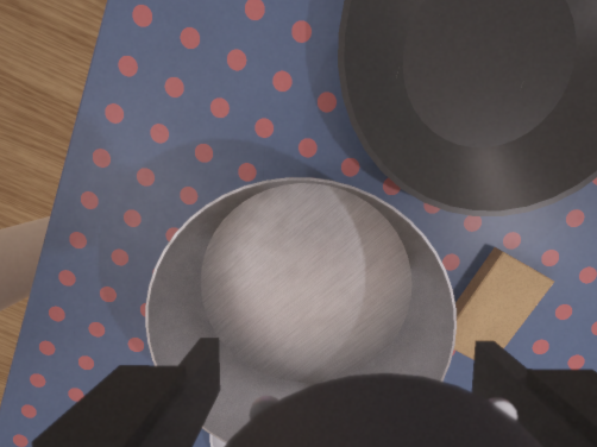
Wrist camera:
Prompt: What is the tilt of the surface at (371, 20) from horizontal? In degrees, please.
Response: approx. 37 deg

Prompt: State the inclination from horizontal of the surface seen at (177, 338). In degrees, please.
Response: approx. 83 deg

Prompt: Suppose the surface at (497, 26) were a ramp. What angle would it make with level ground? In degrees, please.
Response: approx. 0 deg

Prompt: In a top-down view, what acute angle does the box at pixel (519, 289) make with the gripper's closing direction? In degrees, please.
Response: approx. 62 deg

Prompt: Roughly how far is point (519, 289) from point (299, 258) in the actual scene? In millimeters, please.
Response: approx. 126 mm

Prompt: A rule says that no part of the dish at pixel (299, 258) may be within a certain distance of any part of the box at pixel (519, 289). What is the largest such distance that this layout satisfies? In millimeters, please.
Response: approx. 19 mm

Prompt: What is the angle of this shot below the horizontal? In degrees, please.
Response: approx. 78 deg

